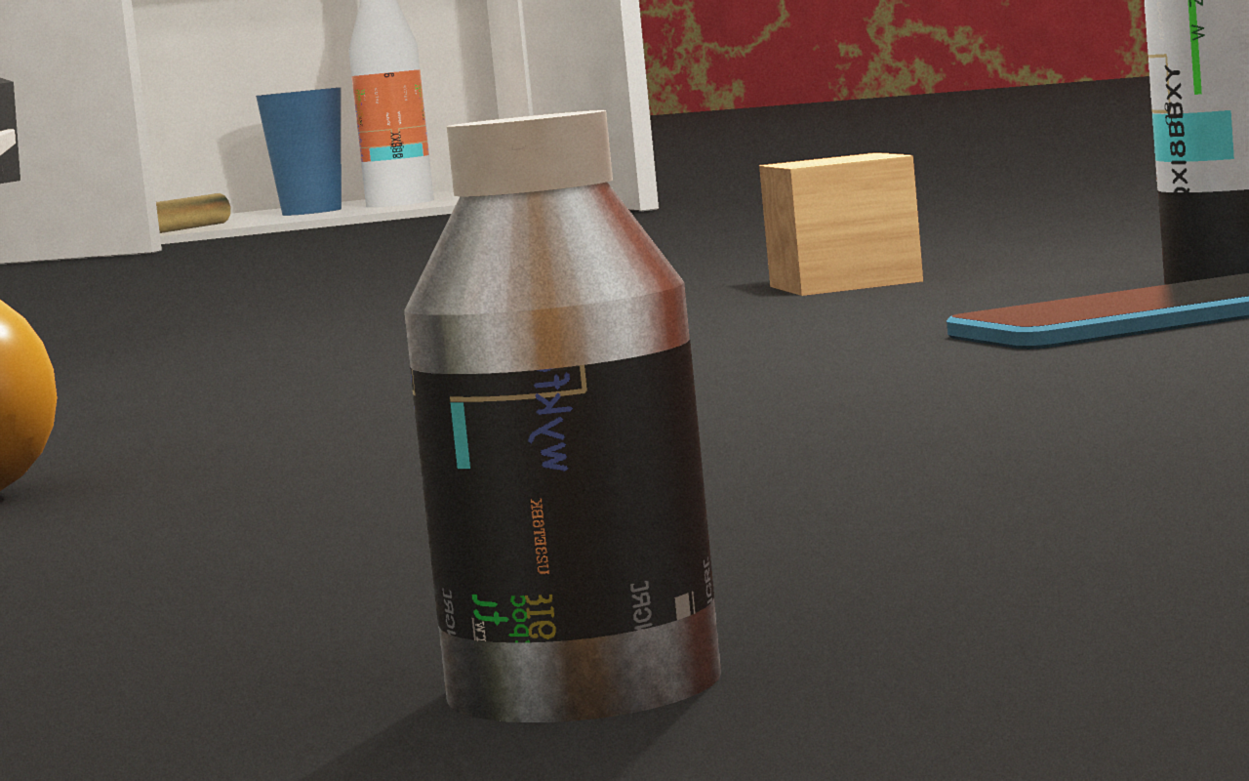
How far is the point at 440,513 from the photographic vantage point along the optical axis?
47.4 cm

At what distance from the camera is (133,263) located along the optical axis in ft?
6.237

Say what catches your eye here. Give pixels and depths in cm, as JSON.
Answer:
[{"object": "bottle", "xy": [558, 437], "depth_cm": 45.9}]

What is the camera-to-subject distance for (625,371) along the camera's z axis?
46.2 cm

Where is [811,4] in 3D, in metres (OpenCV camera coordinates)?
(0.325, -0.671, 4.444)

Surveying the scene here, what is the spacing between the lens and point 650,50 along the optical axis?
15.299 ft

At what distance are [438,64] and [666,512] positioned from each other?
196.0 cm

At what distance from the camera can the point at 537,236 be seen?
462mm

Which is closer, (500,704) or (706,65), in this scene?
(500,704)

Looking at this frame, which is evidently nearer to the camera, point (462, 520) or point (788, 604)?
point (462, 520)

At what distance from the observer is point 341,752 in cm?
46.1

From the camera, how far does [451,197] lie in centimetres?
227.3

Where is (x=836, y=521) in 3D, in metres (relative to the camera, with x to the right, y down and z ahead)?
(0.052, 0.032, 0.631)

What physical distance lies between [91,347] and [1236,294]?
59.1 cm

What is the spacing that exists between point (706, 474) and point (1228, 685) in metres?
0.285

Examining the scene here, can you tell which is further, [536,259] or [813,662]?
[813,662]

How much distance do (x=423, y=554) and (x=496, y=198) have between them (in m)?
0.192

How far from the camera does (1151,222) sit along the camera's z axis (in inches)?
54.92
